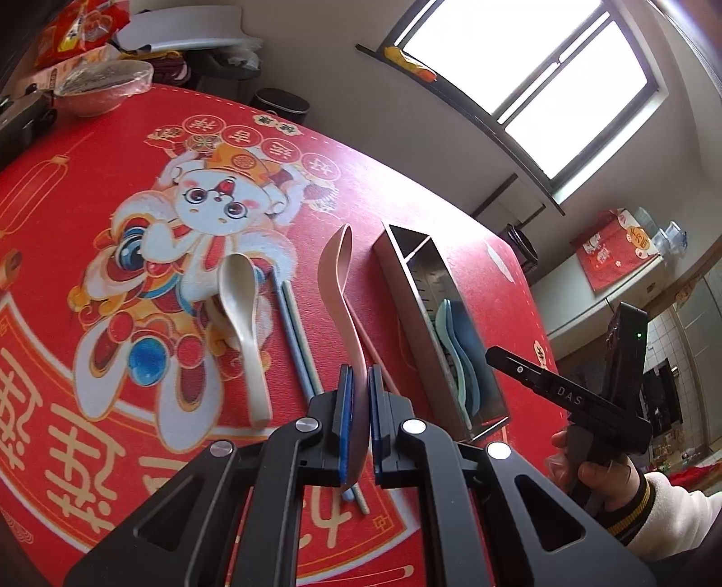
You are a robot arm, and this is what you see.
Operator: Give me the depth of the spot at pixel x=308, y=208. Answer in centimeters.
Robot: 34.6 centimeters
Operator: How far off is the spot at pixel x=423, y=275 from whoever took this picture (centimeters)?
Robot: 39.8 centimeters
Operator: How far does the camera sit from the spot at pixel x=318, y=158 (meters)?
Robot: 0.432 meters
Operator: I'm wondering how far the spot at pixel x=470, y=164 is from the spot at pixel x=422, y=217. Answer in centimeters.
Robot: 100.4 centimeters
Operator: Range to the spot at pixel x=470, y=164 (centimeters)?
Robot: 122.1 centimeters
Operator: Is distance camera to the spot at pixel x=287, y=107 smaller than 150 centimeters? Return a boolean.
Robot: true
